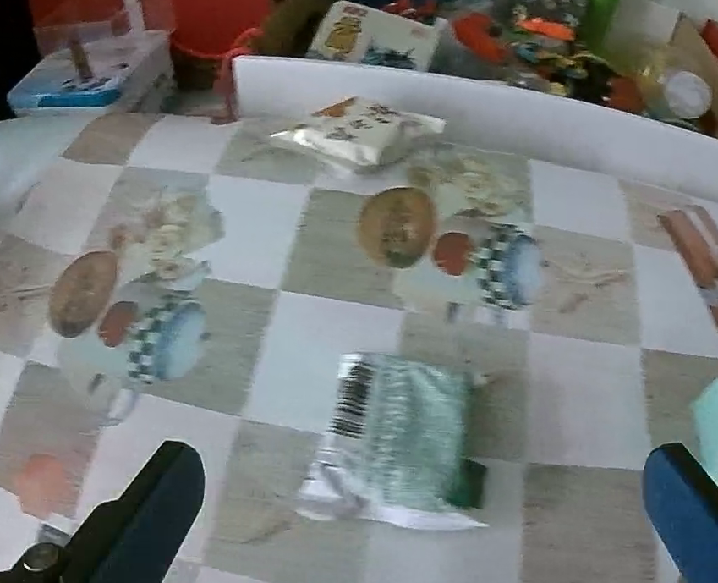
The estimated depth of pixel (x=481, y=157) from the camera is 30.8 centimetres.
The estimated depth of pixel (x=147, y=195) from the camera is 28.5 centimetres.
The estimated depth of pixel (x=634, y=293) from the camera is 25.1 centimetres.
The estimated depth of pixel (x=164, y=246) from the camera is 26.6 centimetres.
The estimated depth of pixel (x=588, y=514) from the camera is 18.8 centimetres.
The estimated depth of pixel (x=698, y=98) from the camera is 33.8 centimetres.
